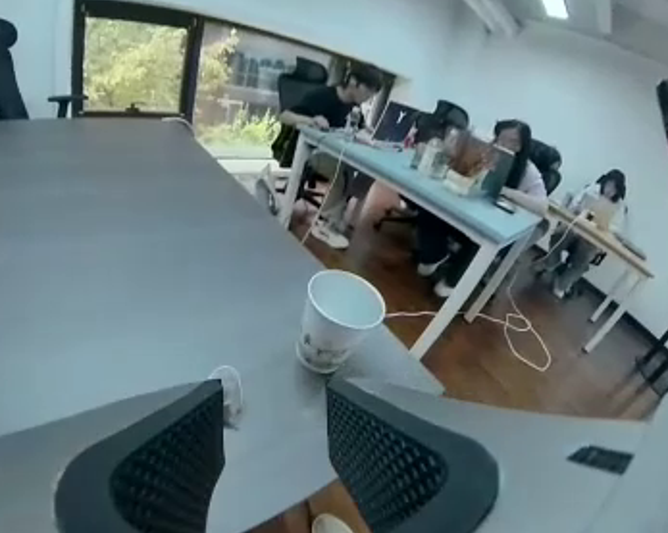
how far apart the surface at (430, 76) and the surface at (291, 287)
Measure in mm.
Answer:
About 4336 millimeters, straight-line.
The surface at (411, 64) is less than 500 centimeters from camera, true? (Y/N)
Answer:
Y
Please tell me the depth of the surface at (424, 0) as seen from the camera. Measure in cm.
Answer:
The camera is 267.9 centimeters from the surface at (424, 0).
